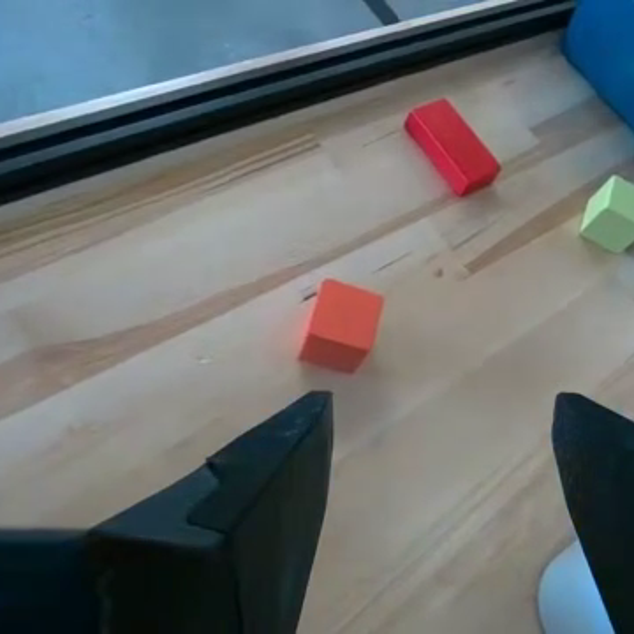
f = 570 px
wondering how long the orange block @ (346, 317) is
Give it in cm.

4.1

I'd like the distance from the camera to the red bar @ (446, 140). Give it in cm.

34.8

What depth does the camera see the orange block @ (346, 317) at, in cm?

25.7

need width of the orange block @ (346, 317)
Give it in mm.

29

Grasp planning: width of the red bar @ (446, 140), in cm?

3.3

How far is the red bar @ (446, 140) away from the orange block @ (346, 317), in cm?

15.1

